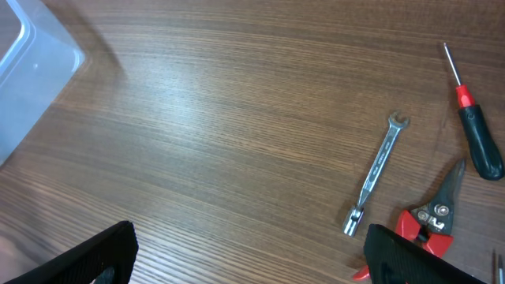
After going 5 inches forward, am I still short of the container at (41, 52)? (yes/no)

Yes.

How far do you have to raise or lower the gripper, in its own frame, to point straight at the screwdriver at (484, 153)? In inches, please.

1.7 inches down.

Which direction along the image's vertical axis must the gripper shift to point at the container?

Up.

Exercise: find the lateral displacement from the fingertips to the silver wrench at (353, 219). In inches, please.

4.5 inches right.

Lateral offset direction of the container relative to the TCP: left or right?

Left.

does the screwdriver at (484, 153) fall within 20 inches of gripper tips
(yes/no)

Yes.

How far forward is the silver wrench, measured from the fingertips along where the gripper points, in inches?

5.9 inches.

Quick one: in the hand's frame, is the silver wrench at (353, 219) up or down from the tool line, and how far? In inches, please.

4.9 inches down.

